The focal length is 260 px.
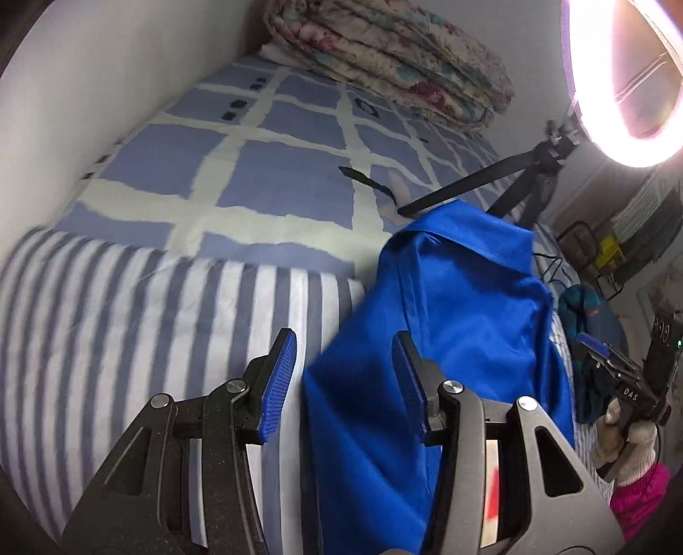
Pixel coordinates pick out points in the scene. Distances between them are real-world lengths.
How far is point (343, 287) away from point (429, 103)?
712 millimetres

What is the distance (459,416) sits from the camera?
60 mm

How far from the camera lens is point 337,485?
0.089m

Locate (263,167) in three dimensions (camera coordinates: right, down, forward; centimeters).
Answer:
(-7.3, -9.7, 22.4)

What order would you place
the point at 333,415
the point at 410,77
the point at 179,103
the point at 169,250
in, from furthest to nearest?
the point at 410,77, the point at 179,103, the point at 169,250, the point at 333,415

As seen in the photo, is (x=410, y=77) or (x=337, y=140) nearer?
(x=337, y=140)

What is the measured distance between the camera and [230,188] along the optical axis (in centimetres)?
19.3

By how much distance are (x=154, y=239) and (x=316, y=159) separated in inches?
7.30

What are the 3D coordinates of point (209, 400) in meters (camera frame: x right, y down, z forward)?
(-0.040, 0.040, 0.066)

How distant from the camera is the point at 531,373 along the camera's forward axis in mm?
185

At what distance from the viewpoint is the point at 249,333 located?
0.133 m

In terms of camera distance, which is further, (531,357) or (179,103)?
(179,103)

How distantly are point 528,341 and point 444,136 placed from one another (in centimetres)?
57.1

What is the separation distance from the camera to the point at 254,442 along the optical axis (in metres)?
0.062

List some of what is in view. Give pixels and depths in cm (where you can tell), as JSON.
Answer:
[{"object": "lit ring light", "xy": [619, 81]}, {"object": "small black tripod", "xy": [525, 179]}, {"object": "blue-and-white striped cover", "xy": [128, 325], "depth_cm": 10.5}]

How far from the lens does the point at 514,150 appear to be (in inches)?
48.77

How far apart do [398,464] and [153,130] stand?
35.0 centimetres

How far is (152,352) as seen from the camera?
0.104 m
